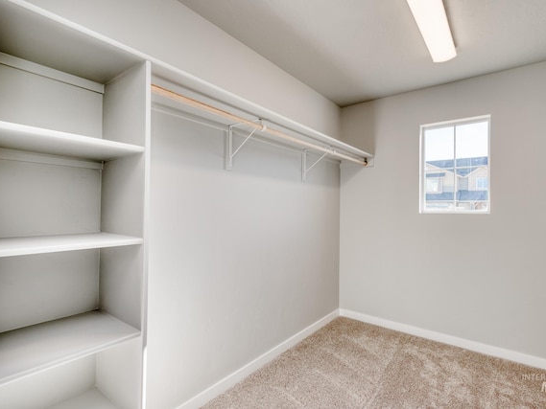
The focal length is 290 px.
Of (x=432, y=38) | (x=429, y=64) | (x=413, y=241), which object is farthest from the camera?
(x=413, y=241)

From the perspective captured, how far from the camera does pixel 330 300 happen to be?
3.33 meters

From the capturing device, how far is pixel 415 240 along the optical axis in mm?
2987

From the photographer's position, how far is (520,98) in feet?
7.99

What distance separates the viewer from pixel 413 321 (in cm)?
299

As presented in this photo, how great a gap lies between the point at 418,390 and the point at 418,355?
53 centimetres

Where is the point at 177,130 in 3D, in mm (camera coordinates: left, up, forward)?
(580, 448, 1789)

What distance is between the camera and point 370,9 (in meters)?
1.80

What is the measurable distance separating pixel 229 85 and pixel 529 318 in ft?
10.2

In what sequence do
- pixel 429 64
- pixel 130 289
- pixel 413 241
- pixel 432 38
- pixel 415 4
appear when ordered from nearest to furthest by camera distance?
pixel 130 289 → pixel 415 4 → pixel 432 38 → pixel 429 64 → pixel 413 241

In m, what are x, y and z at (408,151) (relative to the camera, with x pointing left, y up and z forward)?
(-1.45, 0.56, 3.03)

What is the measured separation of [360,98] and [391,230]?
153 centimetres

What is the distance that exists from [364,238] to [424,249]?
2.12ft

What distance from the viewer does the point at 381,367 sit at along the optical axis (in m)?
2.35

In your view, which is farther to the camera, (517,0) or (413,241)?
(413,241)

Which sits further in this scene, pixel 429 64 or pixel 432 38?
pixel 429 64

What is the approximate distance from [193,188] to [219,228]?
1.14 ft

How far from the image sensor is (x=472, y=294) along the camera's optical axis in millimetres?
2660

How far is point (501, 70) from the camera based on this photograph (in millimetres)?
2509

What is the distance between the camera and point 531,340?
93.5 inches

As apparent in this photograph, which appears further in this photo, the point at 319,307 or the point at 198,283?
the point at 319,307

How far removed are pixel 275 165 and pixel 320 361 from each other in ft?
5.64

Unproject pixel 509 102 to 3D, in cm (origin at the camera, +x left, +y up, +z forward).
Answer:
(-210, 91, 249)
